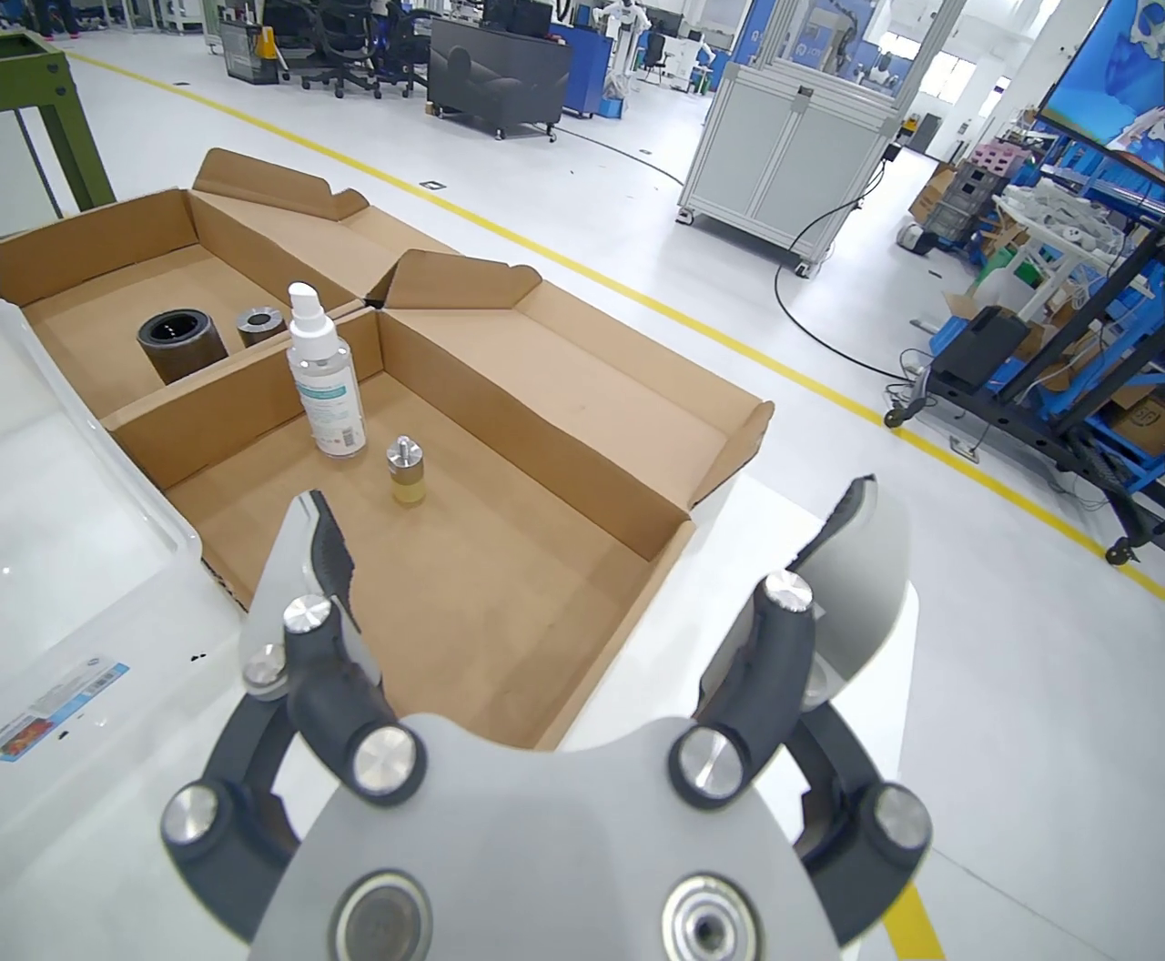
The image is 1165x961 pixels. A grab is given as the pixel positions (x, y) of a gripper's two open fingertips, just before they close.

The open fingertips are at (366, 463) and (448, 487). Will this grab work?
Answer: Yes

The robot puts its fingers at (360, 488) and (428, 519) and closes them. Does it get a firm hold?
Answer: No

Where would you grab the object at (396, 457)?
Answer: [[376, 480], [439, 471]]

